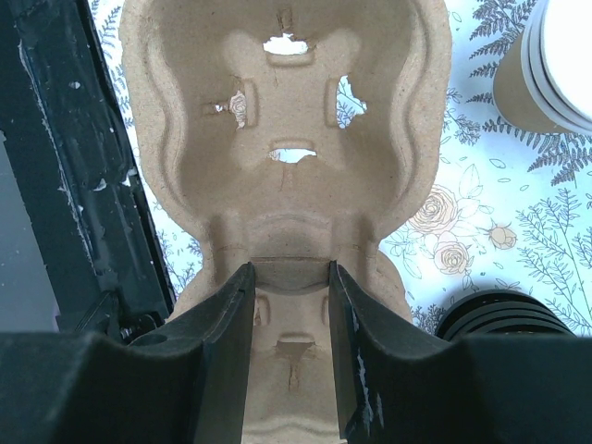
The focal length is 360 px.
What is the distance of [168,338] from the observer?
7.5 centimetres

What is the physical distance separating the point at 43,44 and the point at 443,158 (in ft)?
1.189

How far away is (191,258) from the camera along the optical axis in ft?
1.068

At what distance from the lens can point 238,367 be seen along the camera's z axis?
3.95 inches

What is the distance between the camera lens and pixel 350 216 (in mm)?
139

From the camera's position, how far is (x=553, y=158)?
0.258m

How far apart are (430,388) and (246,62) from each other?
0.464 ft

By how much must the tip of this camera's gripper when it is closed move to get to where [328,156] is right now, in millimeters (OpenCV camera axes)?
(16, -50, 12)

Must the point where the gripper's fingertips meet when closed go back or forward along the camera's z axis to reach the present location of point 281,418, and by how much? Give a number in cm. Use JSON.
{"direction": "forward", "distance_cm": 2.7}

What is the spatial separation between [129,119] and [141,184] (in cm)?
5.7

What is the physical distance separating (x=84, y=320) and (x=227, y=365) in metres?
0.309

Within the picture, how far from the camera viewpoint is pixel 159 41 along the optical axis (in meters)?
0.115

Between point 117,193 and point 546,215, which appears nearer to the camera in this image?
point 546,215

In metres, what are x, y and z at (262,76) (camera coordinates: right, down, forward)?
(-0.014, -0.063, 0.152)

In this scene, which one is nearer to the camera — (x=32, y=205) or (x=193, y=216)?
(x=193, y=216)

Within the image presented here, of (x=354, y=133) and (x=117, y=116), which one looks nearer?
(x=354, y=133)

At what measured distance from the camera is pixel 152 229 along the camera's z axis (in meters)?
0.333

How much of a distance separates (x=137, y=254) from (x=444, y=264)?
0.271 metres

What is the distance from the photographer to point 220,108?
14.8 centimetres

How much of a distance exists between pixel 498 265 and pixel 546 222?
0.045m

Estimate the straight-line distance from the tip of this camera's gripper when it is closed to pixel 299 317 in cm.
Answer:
5.2

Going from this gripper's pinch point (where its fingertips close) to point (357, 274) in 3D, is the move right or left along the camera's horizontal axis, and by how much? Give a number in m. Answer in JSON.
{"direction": "right", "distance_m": 0.026}

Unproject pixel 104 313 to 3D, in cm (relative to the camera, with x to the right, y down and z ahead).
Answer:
(-18.1, 8.2, 34.1)

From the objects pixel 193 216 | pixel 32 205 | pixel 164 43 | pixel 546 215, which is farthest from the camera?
pixel 32 205

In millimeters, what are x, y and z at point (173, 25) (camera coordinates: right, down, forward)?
(-40, -66, 118)

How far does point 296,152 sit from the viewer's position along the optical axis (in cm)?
16.5

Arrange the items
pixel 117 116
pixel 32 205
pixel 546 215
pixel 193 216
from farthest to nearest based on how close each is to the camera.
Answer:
pixel 32 205 > pixel 117 116 > pixel 546 215 > pixel 193 216
